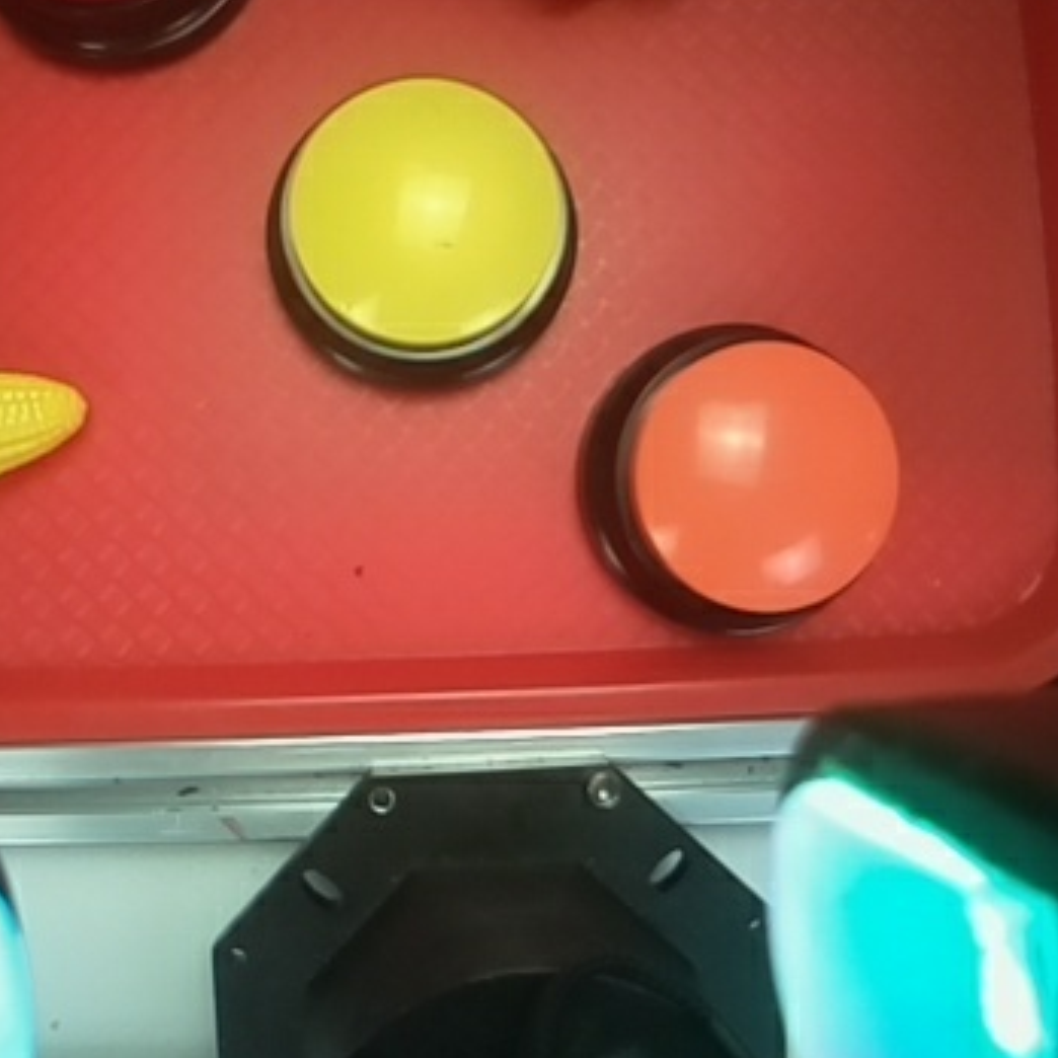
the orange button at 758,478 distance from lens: 0.258 m
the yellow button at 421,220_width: 0.080 m
